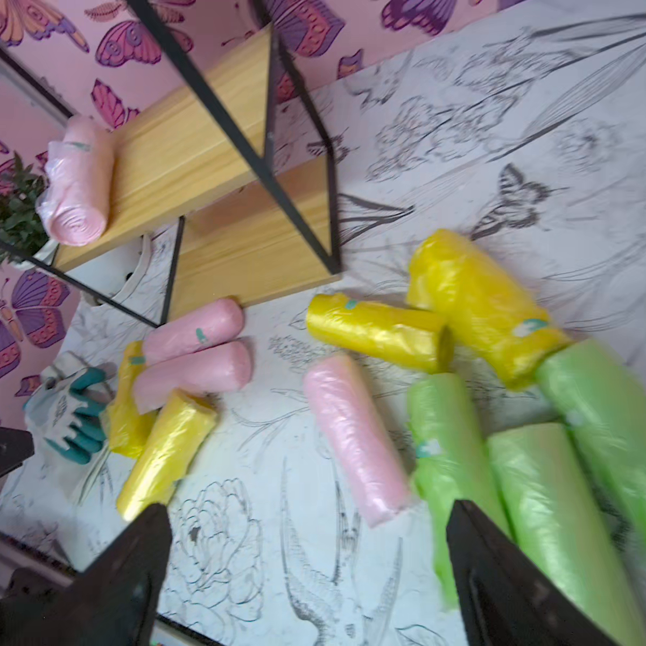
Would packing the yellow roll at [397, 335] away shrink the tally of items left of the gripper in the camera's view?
no

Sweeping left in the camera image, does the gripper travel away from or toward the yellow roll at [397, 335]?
away from

